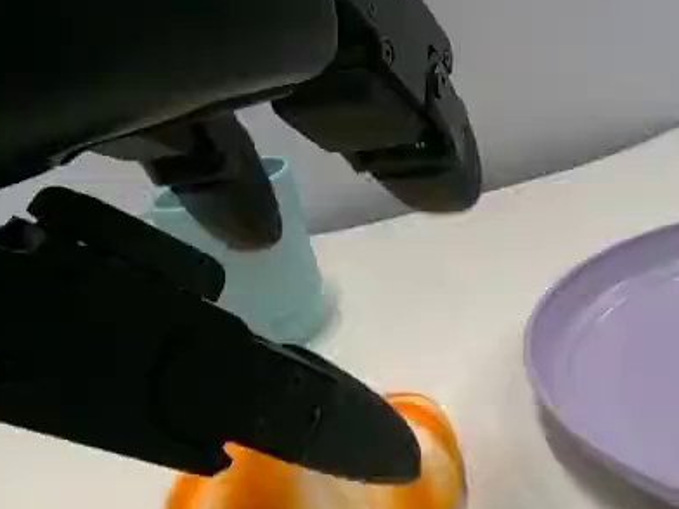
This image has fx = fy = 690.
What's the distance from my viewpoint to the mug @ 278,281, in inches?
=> Estimated at 14.6 in.
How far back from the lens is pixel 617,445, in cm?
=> I'd estimate 24.1 cm.
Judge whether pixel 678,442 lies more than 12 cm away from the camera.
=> yep
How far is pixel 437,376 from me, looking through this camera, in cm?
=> Estimated at 31.8 cm.
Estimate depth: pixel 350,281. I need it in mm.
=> Somewhere near 438 mm.
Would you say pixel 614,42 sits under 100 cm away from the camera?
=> yep
